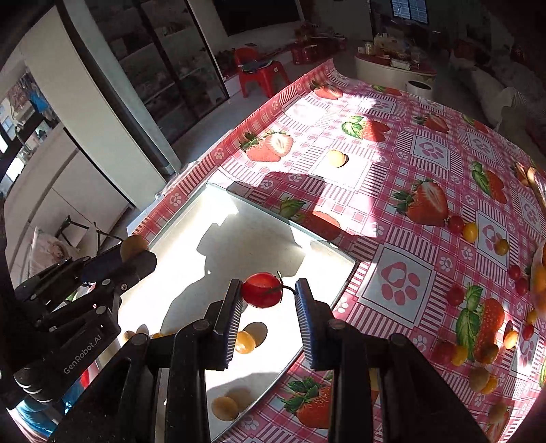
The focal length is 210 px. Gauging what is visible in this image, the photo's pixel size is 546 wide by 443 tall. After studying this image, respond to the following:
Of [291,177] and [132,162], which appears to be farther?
[132,162]

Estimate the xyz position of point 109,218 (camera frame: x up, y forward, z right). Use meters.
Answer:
(0.096, 1.128, -1.073)

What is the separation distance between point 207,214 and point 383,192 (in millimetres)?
231

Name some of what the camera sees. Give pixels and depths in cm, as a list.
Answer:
- red cherry tomato (261, 290): 11.2 cm

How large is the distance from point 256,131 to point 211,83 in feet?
5.921

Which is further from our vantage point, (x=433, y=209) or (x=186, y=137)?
(x=186, y=137)

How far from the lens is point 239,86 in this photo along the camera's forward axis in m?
1.800

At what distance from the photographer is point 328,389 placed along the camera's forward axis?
0.143m

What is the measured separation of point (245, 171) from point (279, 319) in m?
0.216

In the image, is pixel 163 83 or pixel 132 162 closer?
pixel 132 162

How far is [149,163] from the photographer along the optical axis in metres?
1.146

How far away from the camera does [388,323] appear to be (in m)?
0.159

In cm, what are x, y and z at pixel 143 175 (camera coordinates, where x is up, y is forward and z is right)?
(37.1, 116.1, -80.4)

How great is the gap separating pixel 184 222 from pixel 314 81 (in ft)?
1.370

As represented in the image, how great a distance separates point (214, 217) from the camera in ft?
0.881

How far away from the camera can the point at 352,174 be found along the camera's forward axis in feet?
0.852

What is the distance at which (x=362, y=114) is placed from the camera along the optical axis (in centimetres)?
33.2

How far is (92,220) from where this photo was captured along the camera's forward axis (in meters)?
1.021
